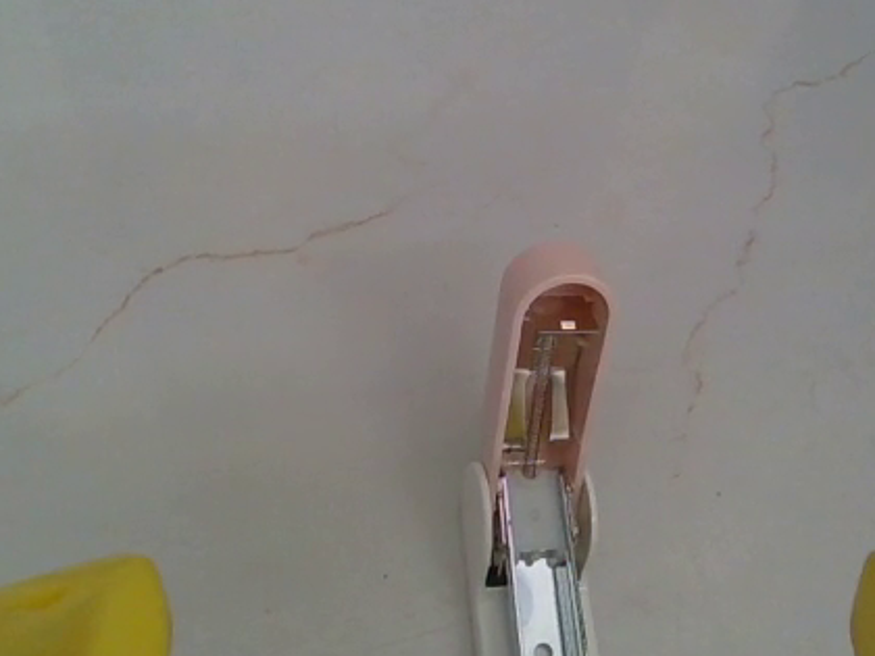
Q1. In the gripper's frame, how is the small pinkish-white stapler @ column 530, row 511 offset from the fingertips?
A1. 5 mm to the right; 55 mm down; 78 mm forward

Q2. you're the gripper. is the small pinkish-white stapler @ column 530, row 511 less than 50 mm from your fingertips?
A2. no

